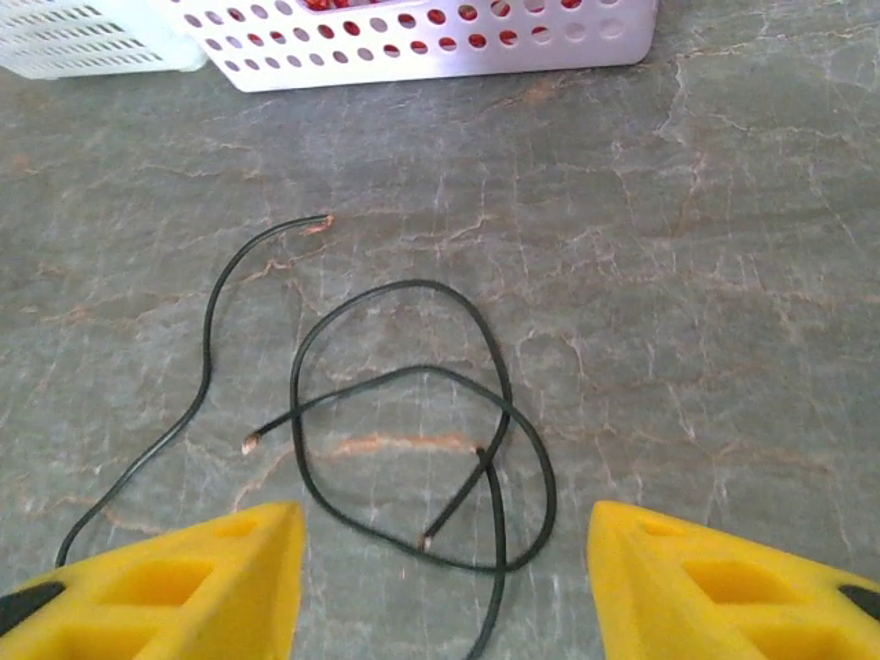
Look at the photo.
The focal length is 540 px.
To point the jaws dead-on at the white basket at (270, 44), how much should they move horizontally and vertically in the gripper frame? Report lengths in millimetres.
It's 91mm left and 82mm up in the gripper's frame.
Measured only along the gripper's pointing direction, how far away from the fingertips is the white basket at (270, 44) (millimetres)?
243mm or so.
